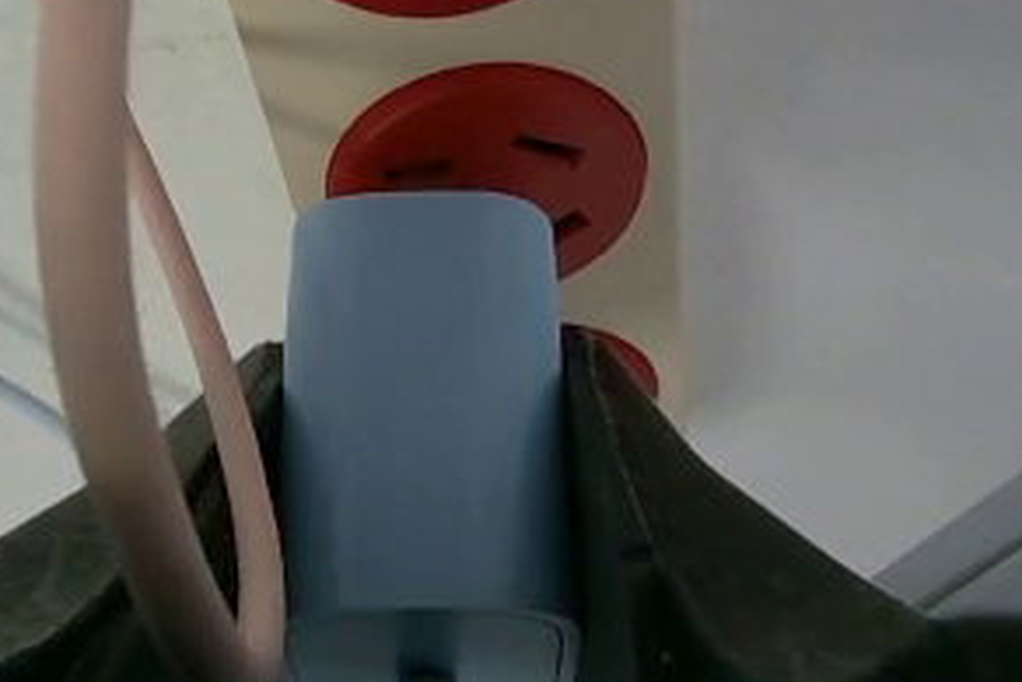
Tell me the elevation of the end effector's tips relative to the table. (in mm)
43

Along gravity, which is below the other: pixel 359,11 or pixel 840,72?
pixel 840,72

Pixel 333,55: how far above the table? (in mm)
25

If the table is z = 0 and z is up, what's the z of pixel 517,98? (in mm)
28

